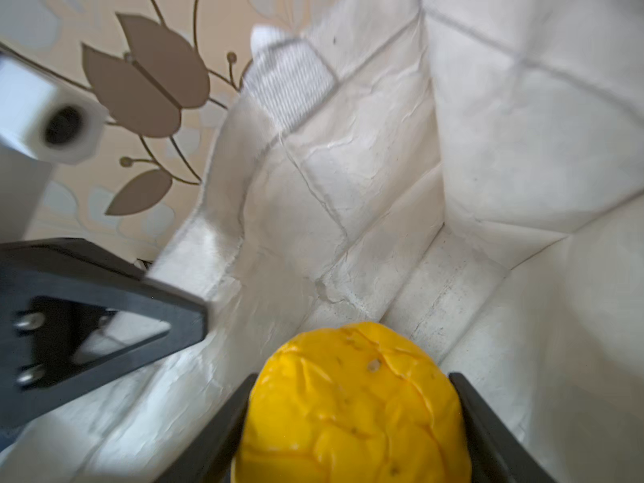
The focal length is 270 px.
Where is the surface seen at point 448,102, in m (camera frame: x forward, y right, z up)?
(0.141, 0.071, 0.072)

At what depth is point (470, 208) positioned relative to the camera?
21.1 centimetres

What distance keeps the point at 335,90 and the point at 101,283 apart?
0.141 metres

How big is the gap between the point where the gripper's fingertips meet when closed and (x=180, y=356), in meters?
0.102

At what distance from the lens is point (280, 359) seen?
3.04 inches

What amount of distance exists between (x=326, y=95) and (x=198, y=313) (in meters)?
0.124

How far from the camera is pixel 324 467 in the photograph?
61mm

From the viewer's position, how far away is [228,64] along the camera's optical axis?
477mm

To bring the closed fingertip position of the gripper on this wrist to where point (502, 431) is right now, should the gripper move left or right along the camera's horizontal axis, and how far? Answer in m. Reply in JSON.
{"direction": "right", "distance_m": 0.033}

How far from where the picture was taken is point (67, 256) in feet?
0.467

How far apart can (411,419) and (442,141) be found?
0.545ft

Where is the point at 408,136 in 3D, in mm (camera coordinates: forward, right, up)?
(176, 59, 67)

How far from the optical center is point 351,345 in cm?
7.8

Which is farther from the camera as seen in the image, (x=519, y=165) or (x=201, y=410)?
(x=201, y=410)

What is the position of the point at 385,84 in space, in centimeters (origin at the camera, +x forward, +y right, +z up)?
(14.8, 3.7, 8.3)

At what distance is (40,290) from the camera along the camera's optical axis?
13.1 cm

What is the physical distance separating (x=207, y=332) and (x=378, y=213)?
0.507 feet

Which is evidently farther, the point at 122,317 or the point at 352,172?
the point at 352,172

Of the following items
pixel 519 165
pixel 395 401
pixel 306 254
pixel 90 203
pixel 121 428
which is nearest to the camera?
pixel 395 401

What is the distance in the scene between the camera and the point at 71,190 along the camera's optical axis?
453 mm

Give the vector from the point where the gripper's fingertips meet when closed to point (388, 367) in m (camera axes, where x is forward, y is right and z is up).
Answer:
(-0.021, 0.007, 0.016)

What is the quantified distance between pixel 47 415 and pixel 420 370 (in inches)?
6.77

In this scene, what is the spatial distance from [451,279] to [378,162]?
20.9cm

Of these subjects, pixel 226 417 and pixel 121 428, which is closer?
pixel 226 417

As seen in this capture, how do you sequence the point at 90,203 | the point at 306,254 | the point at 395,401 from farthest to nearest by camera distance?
the point at 90,203 > the point at 306,254 > the point at 395,401

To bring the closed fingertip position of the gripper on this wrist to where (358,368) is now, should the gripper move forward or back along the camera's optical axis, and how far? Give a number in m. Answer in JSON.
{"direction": "back", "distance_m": 0.021}

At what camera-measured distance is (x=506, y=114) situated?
4.44 inches
